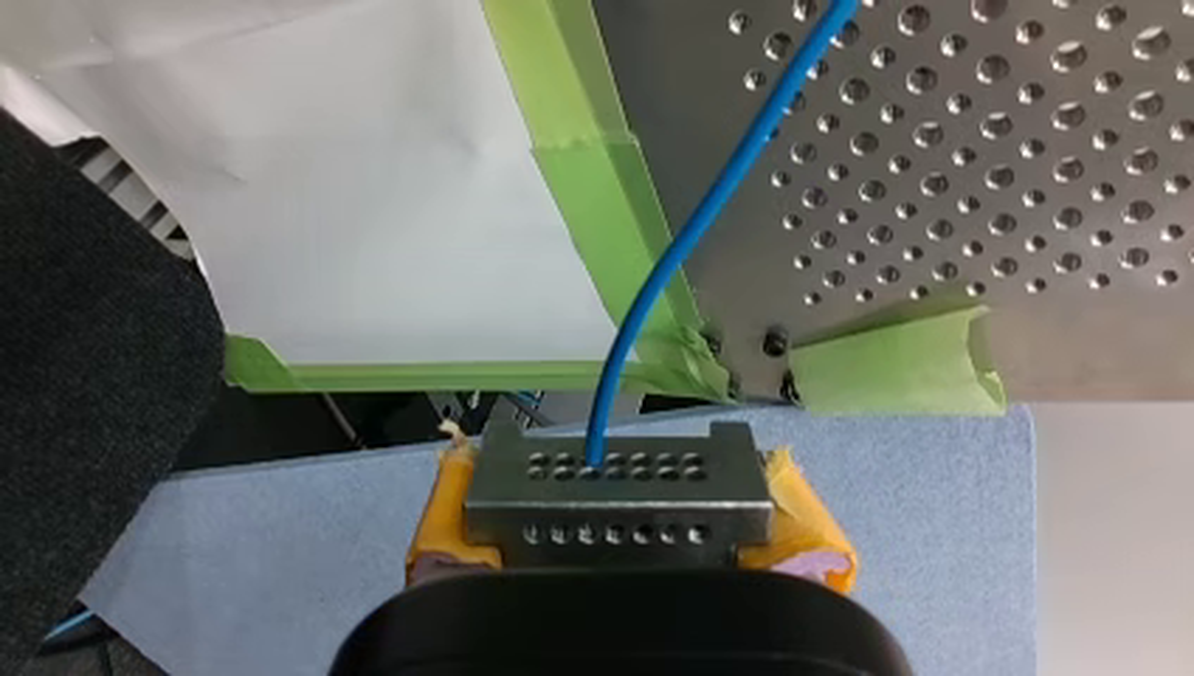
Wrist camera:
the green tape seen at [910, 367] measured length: 8 centimeters
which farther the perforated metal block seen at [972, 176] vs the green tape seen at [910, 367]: The green tape
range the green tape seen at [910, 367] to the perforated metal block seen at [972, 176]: 9 centimeters
